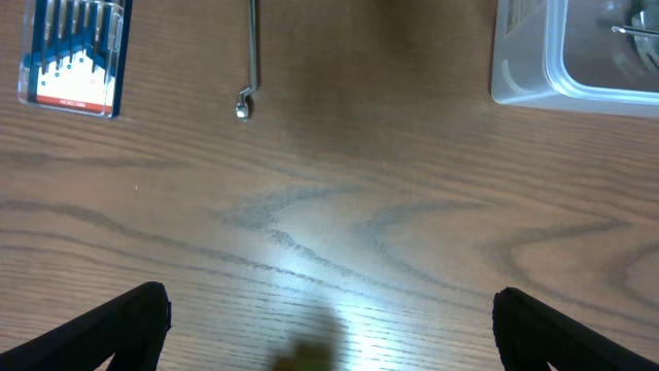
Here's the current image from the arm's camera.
Input: In the picture, if the wrench located at (243, 112) slid a little to the left, would the sideways gap between the wrench located at (243, 112) and the screwdriver located at (48, 29) widen?
Output: no
Input: If you slide a card upward over the picture from the bottom, which of the screwdriver located at (48, 29) or the wrench located at (243, 112) disappears sooner?
Output: the wrench
Input: Turn the image a quarter turn counterclockwise. Which of the screwdriver located at (48, 29) or the wrench located at (243, 112) would then be further right?
Output: the wrench
Input: Imagine looking back at the camera from the far side of the scene. Would the screwdriver located at (48, 29) be on your right or left compared to the wrench located at (243, 112)?
Output: right
